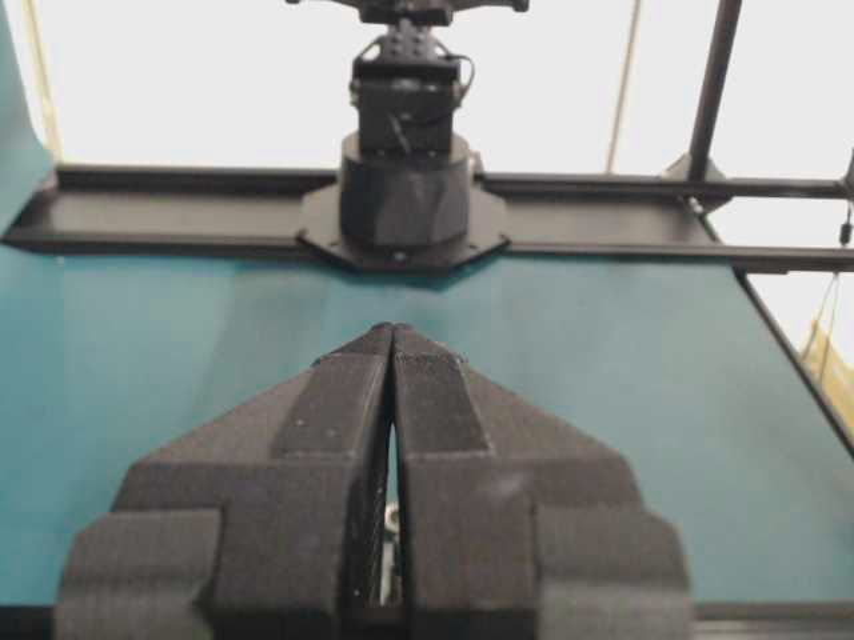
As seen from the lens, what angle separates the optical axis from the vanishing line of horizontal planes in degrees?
31
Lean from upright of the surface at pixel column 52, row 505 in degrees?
90
